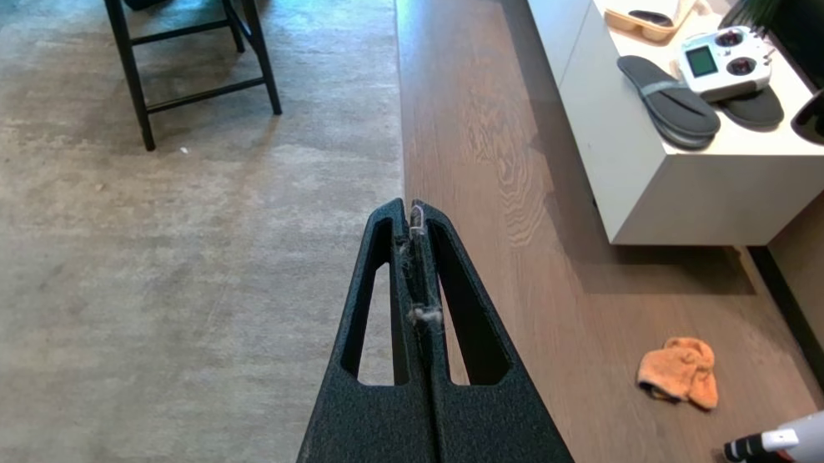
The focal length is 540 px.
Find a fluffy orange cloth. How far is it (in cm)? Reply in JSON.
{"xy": [677, 378], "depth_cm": 115.6}
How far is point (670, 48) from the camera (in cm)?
122.5
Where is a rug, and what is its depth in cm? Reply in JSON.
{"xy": [87, 286], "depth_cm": 131.6}
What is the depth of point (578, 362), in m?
1.21
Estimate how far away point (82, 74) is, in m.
1.82
